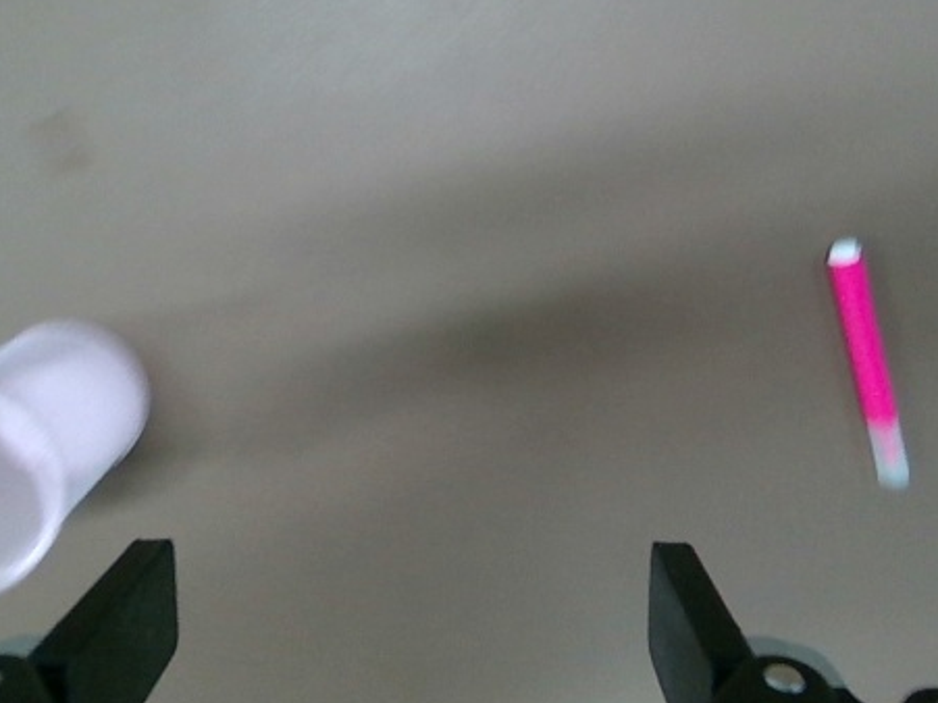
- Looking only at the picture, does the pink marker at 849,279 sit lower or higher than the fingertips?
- In the picture, the pink marker at 849,279 appears higher than the fingertips.
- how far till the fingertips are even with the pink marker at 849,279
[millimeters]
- About 234 mm.
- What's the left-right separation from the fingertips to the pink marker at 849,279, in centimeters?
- Looks like 19.8 cm to the right.
